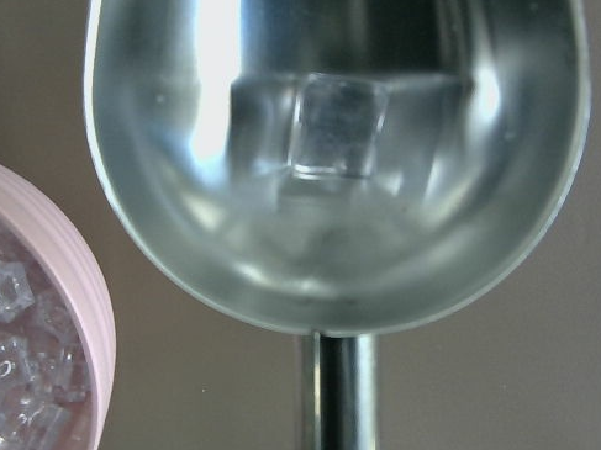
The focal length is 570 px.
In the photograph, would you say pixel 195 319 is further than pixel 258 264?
Yes

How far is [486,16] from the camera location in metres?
0.122

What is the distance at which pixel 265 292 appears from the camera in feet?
0.329

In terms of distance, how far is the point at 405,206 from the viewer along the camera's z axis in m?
0.118

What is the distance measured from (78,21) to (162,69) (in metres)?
0.197

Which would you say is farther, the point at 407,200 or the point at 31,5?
the point at 31,5

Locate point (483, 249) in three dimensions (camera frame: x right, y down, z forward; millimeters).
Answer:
(38, 5, 121)

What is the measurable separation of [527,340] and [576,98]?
0.174 metres

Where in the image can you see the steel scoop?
(338, 148)

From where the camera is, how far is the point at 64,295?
20.6 cm

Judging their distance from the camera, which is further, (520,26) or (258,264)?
(520,26)

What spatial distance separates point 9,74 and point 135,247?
107mm

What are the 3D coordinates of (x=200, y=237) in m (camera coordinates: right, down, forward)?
(-0.019, 0.002, 0.106)

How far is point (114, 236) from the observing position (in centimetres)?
30.5

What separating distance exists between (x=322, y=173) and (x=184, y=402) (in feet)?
0.842

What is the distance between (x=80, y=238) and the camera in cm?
26.9

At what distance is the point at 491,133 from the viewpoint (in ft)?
0.414

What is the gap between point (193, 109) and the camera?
11.1cm
